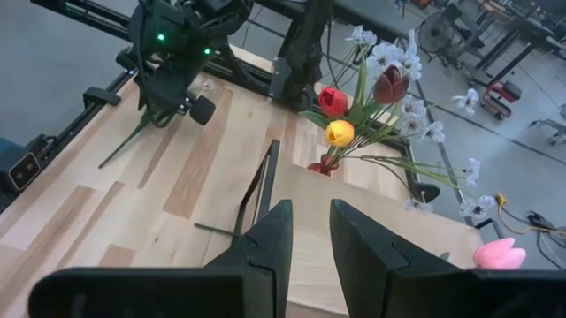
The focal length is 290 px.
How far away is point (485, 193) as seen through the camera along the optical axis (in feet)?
8.235

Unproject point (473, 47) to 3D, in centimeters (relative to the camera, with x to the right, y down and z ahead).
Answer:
(288.5, -172.1, 431.3)

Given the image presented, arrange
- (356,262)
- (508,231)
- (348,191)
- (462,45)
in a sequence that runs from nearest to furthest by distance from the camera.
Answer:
1. (356,262)
2. (348,191)
3. (508,231)
4. (462,45)

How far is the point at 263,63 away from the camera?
2.802 ft

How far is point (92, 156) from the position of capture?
47.9 centimetres

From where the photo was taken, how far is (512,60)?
389.1 centimetres

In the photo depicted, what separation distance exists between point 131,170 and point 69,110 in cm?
132.2

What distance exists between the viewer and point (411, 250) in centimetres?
6.6

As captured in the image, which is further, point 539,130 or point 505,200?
point 539,130

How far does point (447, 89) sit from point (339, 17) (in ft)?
10.611

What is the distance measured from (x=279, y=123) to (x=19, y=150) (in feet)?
1.603

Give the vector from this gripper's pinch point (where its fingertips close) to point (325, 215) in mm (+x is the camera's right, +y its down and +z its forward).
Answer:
(47, 58, 287)

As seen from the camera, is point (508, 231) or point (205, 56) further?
point (508, 231)

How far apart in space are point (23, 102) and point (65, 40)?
59.7cm

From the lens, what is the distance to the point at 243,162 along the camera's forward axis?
59.5cm

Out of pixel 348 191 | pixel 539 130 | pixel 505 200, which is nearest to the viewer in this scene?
pixel 348 191

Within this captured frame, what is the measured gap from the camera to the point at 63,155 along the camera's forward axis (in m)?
0.462

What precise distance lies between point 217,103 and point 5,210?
1.363ft

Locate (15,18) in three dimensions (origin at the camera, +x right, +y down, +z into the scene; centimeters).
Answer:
(-162.4, -86.3, 172.7)

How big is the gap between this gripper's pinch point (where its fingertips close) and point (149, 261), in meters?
0.389

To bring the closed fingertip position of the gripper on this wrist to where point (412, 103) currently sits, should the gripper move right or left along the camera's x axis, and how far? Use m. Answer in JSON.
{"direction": "right", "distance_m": 0.142}

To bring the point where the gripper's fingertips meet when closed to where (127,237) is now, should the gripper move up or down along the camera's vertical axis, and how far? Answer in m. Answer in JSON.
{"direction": "down", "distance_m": 0.096}

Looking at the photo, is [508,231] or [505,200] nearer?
[508,231]

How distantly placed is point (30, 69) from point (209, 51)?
165.3 centimetres

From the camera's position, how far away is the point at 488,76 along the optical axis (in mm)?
4124

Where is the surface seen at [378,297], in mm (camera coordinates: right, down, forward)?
(22, 31, 64)

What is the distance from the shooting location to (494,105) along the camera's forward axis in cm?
366.2
